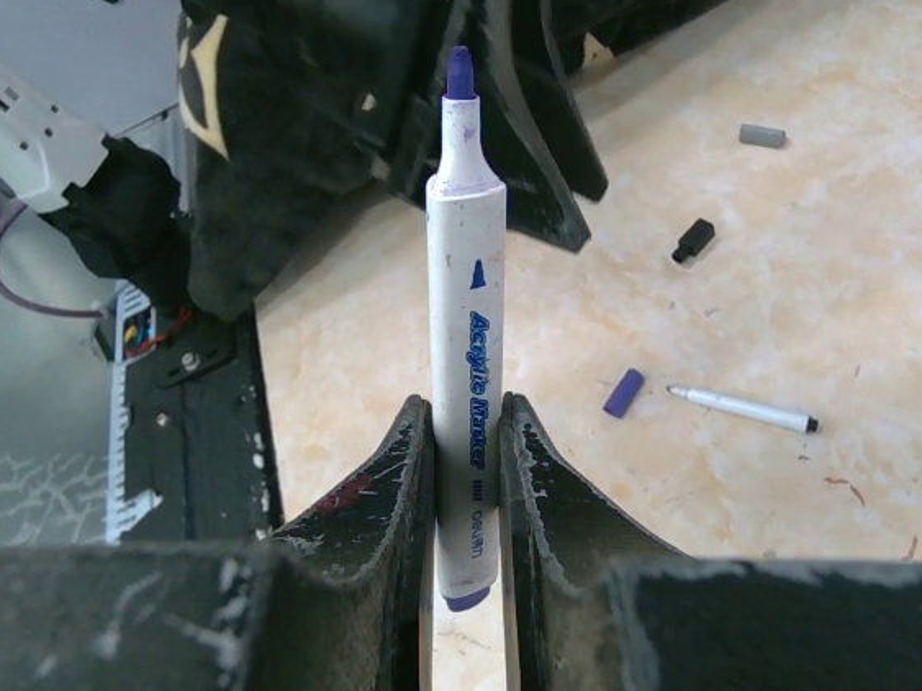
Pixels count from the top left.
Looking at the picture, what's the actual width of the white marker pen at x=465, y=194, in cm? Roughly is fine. 1cm
